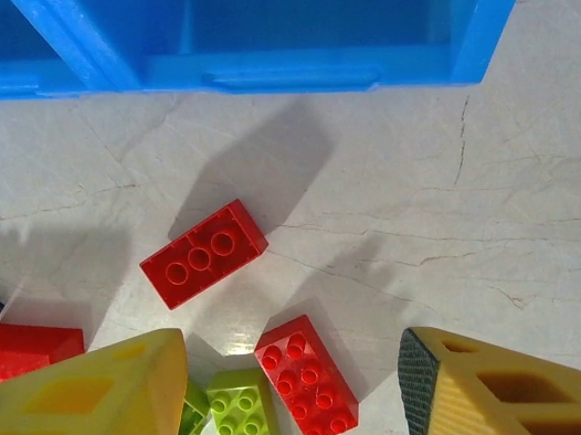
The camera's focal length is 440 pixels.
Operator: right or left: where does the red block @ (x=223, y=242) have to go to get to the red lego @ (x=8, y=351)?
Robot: left
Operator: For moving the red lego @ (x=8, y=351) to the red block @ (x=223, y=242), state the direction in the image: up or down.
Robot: up
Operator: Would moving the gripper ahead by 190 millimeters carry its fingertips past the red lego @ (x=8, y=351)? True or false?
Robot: true
